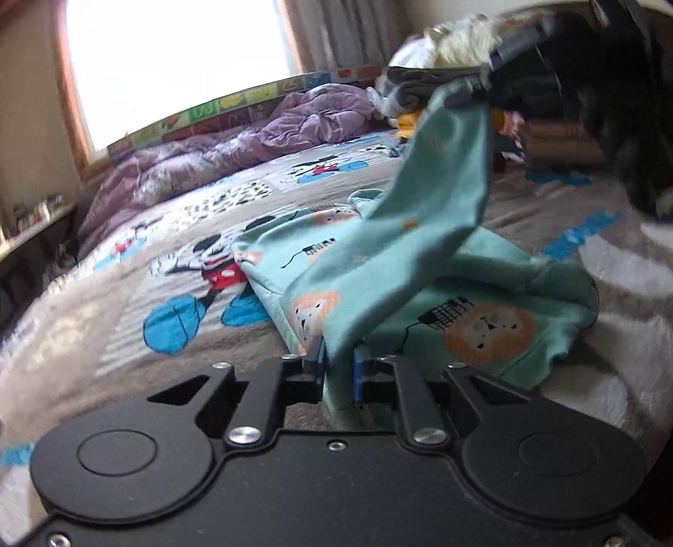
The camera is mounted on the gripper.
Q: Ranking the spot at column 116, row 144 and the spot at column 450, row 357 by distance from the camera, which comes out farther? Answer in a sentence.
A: In this photo, of the spot at column 116, row 144 and the spot at column 450, row 357, the more distant one is the spot at column 116, row 144.
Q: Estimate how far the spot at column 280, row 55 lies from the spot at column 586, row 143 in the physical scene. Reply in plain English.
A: Straight-line distance, the spot at column 586, row 143 to the spot at column 280, row 55: 1788 mm.
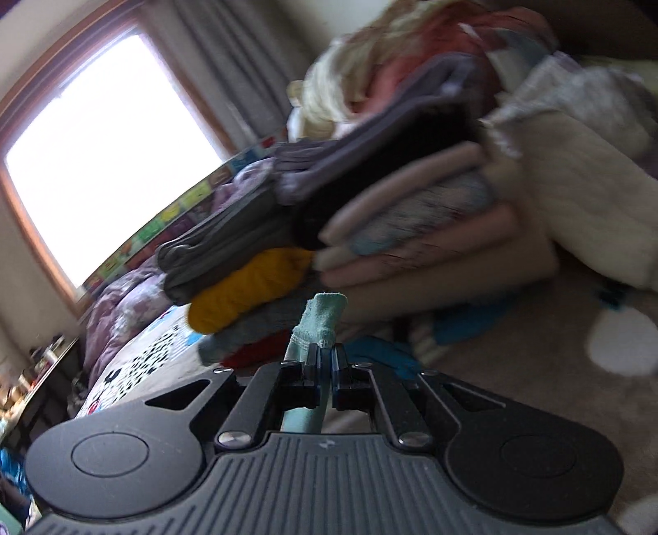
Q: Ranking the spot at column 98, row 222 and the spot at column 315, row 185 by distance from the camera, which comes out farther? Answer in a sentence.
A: In this photo, of the spot at column 98, row 222 and the spot at column 315, row 185, the more distant one is the spot at column 98, row 222.
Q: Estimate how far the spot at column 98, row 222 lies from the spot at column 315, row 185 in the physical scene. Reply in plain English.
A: Straight-line distance, the spot at column 315, row 185 to the spot at column 98, row 222: 1855 mm.
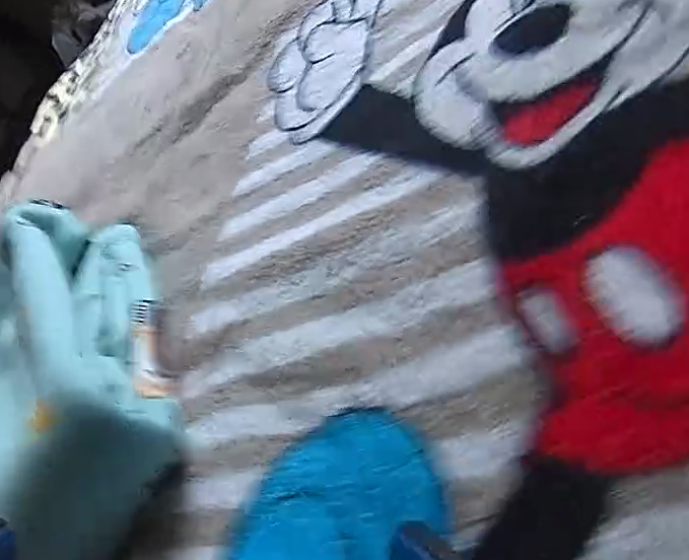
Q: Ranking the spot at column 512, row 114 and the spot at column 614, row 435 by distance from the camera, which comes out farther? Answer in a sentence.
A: In this photo, of the spot at column 512, row 114 and the spot at column 614, row 435, the more distant one is the spot at column 512, row 114.
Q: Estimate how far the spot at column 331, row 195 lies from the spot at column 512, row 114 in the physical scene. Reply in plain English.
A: Straight-line distance, the spot at column 512, row 114 to the spot at column 331, row 195: 71 mm.
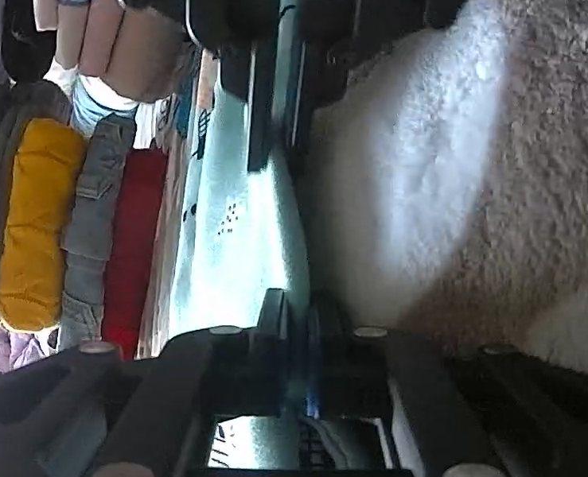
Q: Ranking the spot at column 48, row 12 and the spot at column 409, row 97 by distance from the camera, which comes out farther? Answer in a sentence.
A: In this photo, of the spot at column 48, row 12 and the spot at column 409, row 97, the more distant one is the spot at column 48, row 12.
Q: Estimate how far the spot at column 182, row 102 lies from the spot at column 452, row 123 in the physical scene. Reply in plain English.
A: Straight-line distance, the spot at column 452, row 123 to the spot at column 182, row 102: 344 mm.
